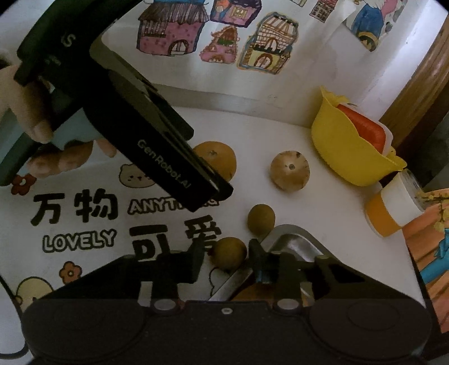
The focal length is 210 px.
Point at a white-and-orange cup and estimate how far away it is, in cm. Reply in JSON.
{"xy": [396, 204], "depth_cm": 24.7}
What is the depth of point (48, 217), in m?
0.126
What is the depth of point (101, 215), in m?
0.151
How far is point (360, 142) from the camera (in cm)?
25.2
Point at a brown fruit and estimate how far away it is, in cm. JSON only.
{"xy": [219, 155], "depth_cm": 19.2}
